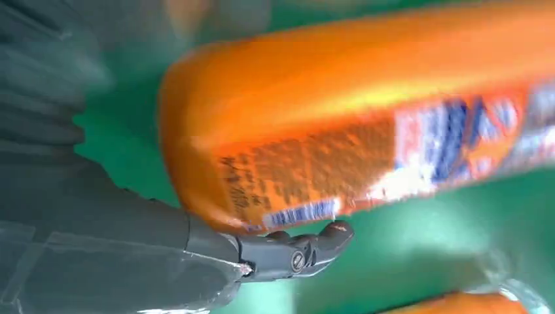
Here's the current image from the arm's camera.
Give the depth of pixel (97, 108) relative to the camera.

roughly 5.2 in

Compared with pixel (131, 136), is pixel (378, 278) closer to the camera? Answer yes or no.

no

What depth would a depth sensor at the camera report for pixel (421, 248)?

roughly 10.0 in

Which is closer to the camera if you compare pixel (95, 133) and pixel (478, 280)?

pixel (95, 133)

How far is pixel (95, 133) away from pixel (478, 280)?

roughly 15.3 in

I want to know how far pixel (531, 286) is from the camera.

roughly 13.0 in

